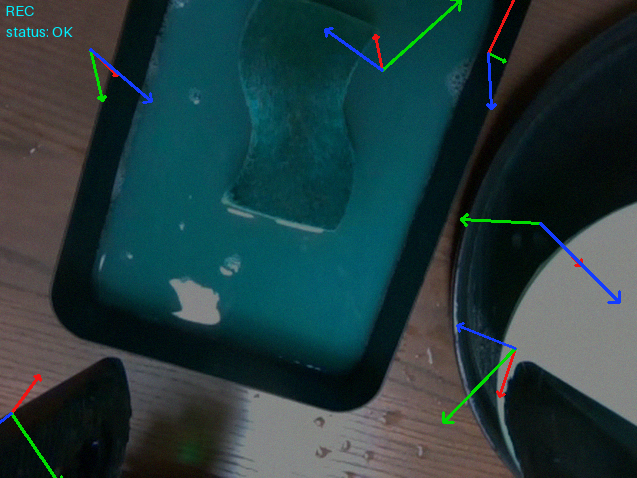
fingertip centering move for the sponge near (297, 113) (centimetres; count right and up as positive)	[-1.1, 1.5]
